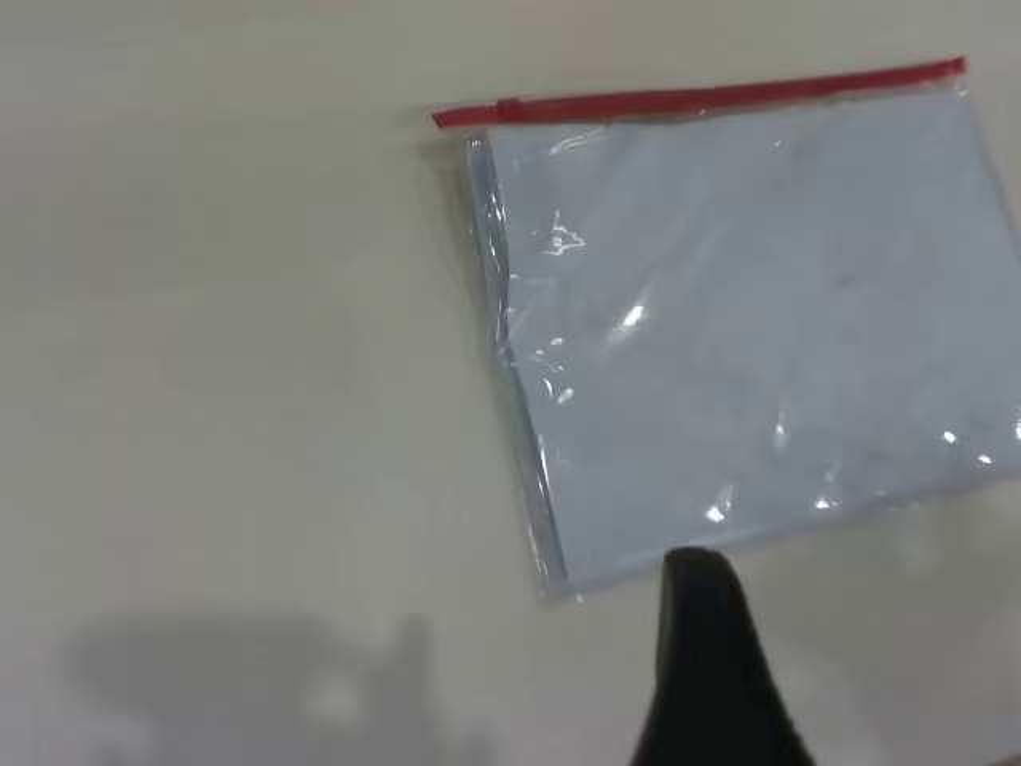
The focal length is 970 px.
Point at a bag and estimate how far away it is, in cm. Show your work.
Position in the image: (748, 318)
Opposite edges: (706, 89), (804, 524)
Size in pixels = sqrt((804 - 706)^2 + (524 - 89)^2) = 446 px
Physical size ≈ 21.8 cm
Depth = focal length * physical size / size in pixels = 970 * 21.8 / 446 = 47.4 cm
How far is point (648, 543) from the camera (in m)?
0.428
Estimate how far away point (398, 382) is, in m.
0.421
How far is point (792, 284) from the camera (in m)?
0.470
